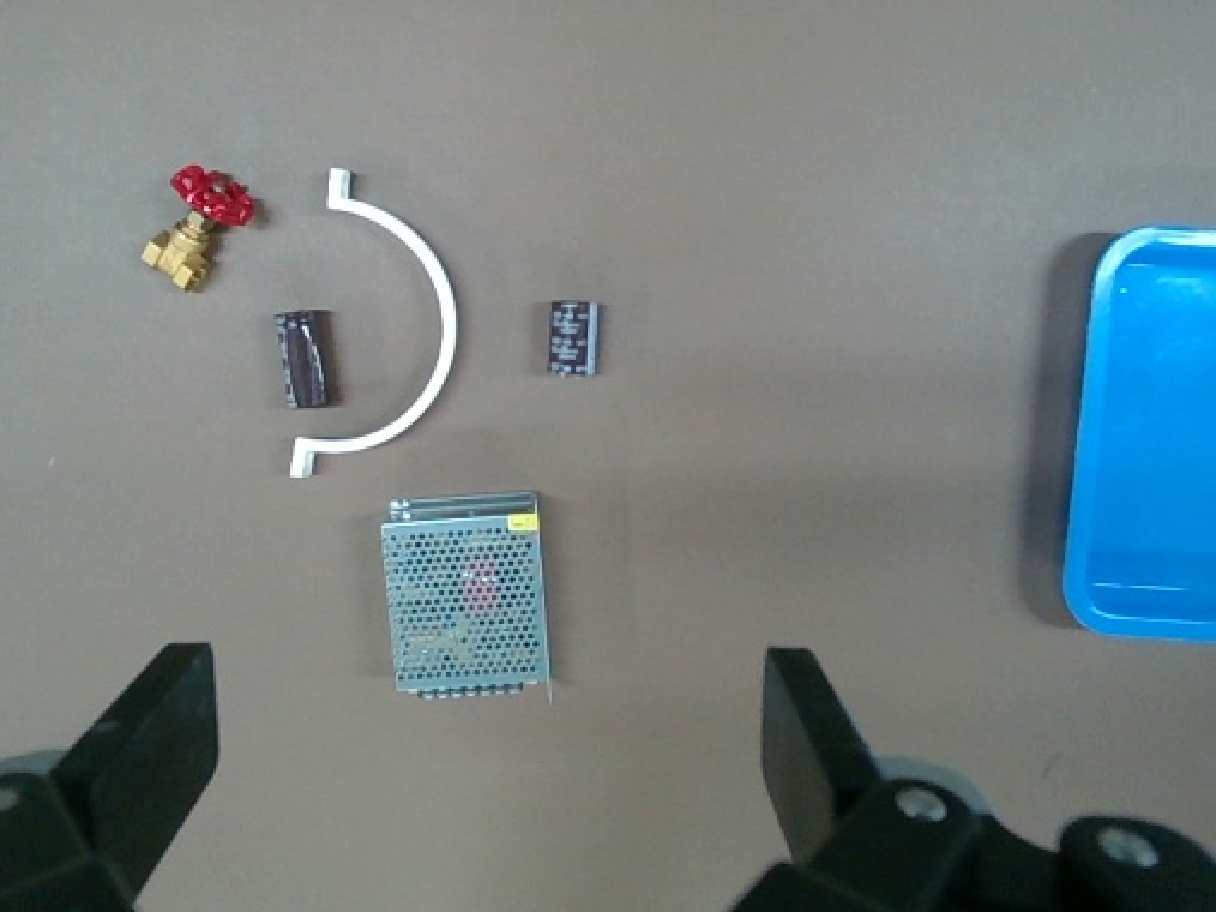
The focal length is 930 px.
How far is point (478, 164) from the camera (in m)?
0.60
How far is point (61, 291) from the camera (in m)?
0.61
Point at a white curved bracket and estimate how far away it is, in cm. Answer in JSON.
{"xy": [339, 181], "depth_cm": 58.2}
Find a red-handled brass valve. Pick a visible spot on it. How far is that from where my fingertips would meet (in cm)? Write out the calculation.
Where the fingertips would meet: pixel (489, 698), depth: about 16.4 cm
Red-handled brass valve: pixel (217, 202), depth: about 56.0 cm
Ahead = object depth - fingertip depth = 56.0 - 16.4 = 39.6 cm
Right of the fingertips: about -18.9 cm
Down from the fingertips: about -14.9 cm
Total distance = sqrt(ahead^2 + right^2 + down^2) = sqrt(39.6^2 + (-18.9)^2 + (-14.9)^2) = 46.3 cm
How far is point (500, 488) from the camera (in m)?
0.62
